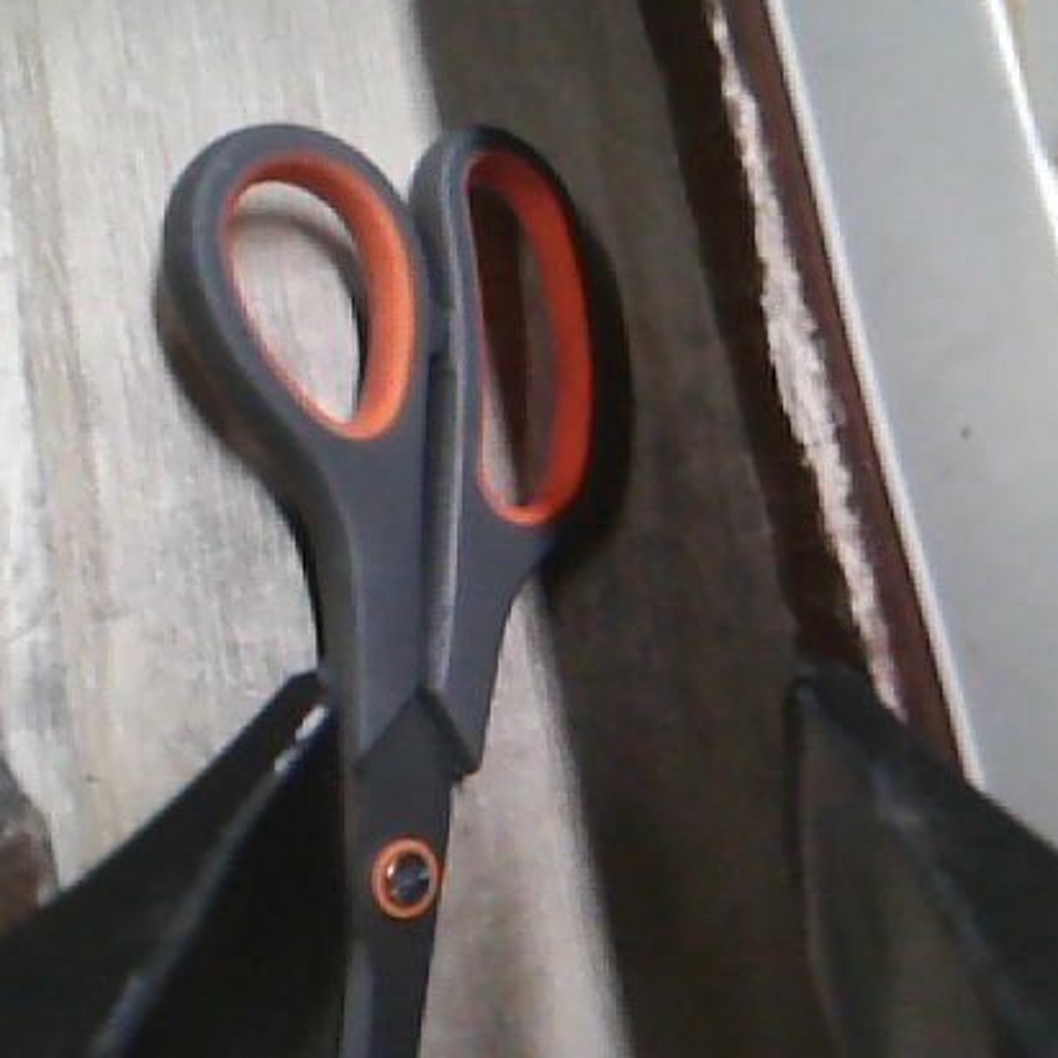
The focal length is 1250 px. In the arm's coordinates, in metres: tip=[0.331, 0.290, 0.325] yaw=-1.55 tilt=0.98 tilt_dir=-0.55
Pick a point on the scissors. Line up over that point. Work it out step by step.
Scissors: pixel (417, 545)
Where the gripper would land: (231, 838)
Gap right in the picture ≈ 0.018 m
Gap up in the picture ≈ 0.040 m
Picture right, in the arm's axes = (cos(yaw), sin(yaw)) = (cos(-1.55), sin(-1.55)) = (0.021, -1.000)
Picture up, in the arm's axes = (-sin(yaw), cos(yaw)) = (1.000, 0.021)
Move = gap right · picture right + gap up · picture up = 0.018 · (0.021, -1.000) + 0.040 · (1.000, 0.021) = (0.040, -0.017) m
New position = tip + move = (0.331, 0.290) + (0.040, -0.017) = (0.371, 0.273) m
Distance to move = √(0.040² + (-0.017)²) = 0.043 m
Lined up already (within 0.02 m)? 0.043 ≥ 0.02, so no
